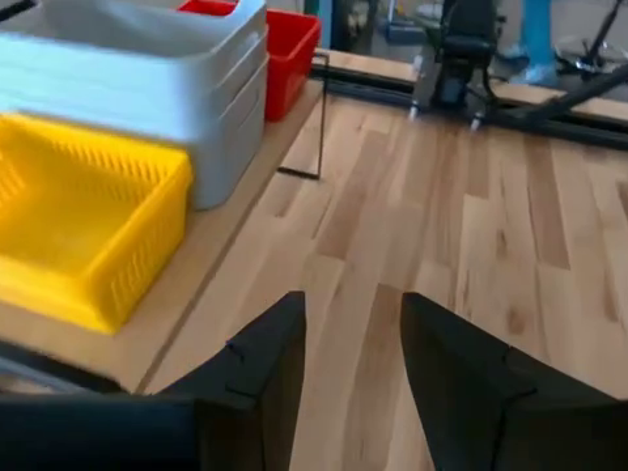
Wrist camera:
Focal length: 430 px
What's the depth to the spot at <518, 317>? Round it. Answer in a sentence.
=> The spot at <518, 317> sits 18 inches from the camera.
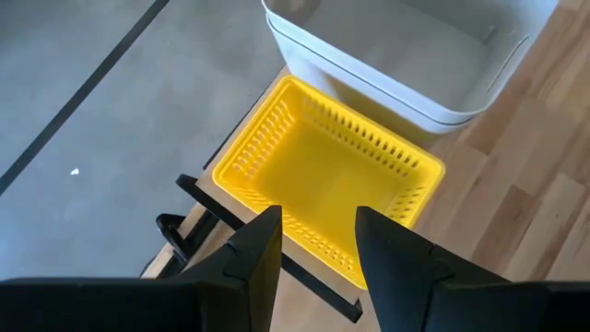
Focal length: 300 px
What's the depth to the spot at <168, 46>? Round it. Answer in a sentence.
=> The spot at <168, 46> sits 62 inches from the camera.
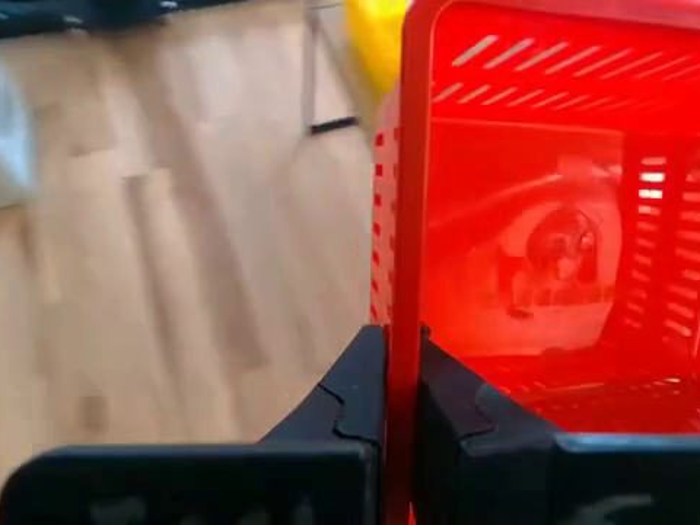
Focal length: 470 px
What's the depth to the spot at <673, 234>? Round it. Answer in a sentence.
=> The spot at <673, 234> sits 8 inches from the camera.
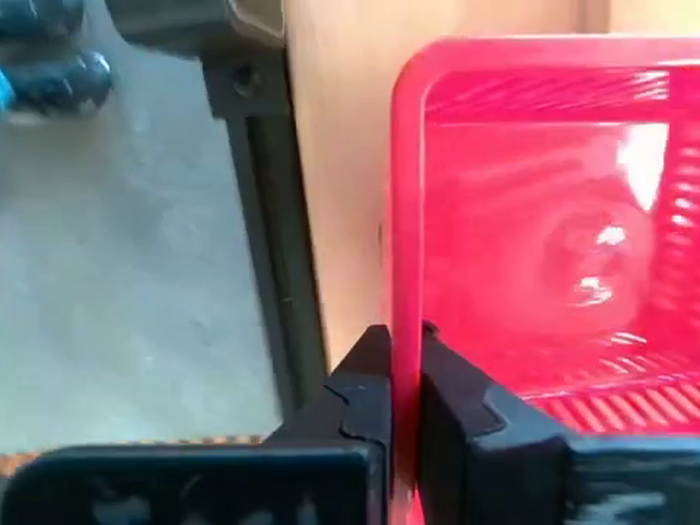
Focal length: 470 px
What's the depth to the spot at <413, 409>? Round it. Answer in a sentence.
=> The spot at <413, 409> sits 3 inches from the camera.
